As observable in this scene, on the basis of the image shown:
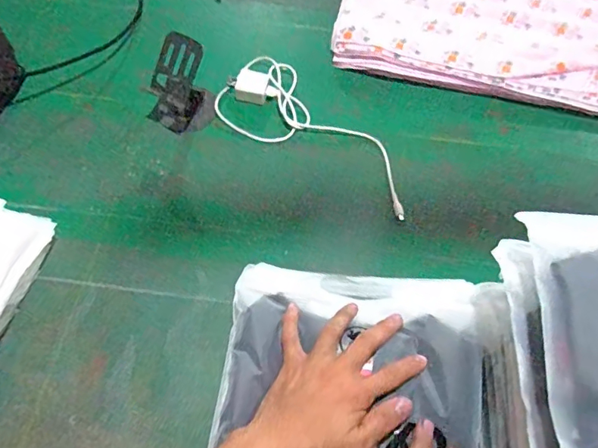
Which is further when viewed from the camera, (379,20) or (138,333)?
(379,20)

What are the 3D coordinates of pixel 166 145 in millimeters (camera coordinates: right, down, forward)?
(-175, -104, 650)

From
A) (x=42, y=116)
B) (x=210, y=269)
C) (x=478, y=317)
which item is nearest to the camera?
(x=478, y=317)

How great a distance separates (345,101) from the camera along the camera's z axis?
0.755 m

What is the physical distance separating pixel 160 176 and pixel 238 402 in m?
0.314

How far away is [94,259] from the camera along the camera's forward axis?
57.3 cm

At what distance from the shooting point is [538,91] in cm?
68.3

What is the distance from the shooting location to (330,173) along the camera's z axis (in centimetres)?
63.4

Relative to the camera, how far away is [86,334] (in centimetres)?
53.2

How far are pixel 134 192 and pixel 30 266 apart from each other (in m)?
0.147

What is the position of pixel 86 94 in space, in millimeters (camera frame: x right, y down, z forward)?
(-298, -181, 691)

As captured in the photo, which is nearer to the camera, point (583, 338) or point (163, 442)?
point (583, 338)

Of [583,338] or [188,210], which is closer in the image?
[583,338]

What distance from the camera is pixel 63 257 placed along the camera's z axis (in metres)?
0.574

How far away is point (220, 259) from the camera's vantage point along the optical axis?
0.584 meters

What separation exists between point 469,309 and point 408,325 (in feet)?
0.205

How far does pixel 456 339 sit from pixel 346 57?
1.459ft

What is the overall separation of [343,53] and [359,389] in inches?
19.42

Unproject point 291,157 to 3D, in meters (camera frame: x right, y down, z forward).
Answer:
(-0.009, -0.088, 0.643)

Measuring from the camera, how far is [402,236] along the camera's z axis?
600mm

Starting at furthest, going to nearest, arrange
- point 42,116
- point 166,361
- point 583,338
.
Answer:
1. point 42,116
2. point 166,361
3. point 583,338

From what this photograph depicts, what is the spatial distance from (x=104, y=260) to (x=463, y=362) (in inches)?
16.01

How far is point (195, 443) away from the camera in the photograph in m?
0.472
